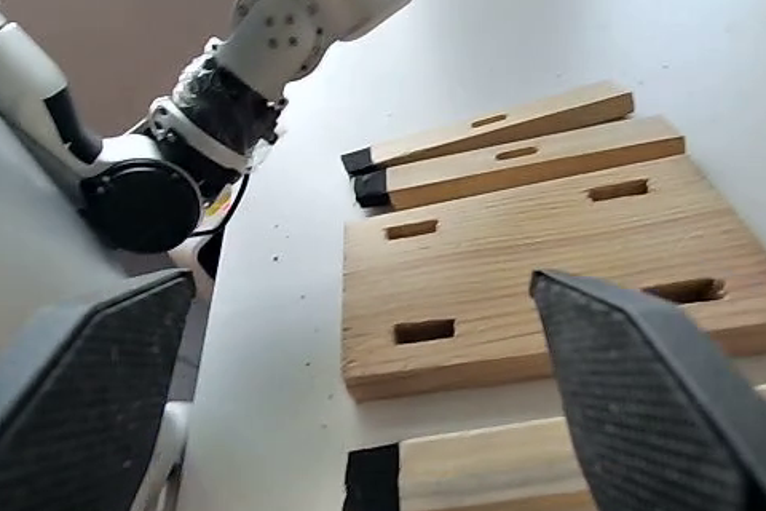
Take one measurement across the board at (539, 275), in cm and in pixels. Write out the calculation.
Actual span ≈ 23.6 cm
Edge pixels: (343, 299), (763, 249)
Apparent span = √((763 - 343)² + (299 - 249)²) = 423 px
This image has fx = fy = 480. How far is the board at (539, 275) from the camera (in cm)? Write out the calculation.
Depth = focal length × actual span / apparent span = 480 × 23.6 / 423 = 26.8 cm
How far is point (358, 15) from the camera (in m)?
0.298
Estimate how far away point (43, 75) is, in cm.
26.2
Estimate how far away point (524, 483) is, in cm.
21.6
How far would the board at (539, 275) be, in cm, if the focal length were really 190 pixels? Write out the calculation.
Depth = focal length × actual span / apparent span = 190 × 23.6 / 423 = 10.6 cm
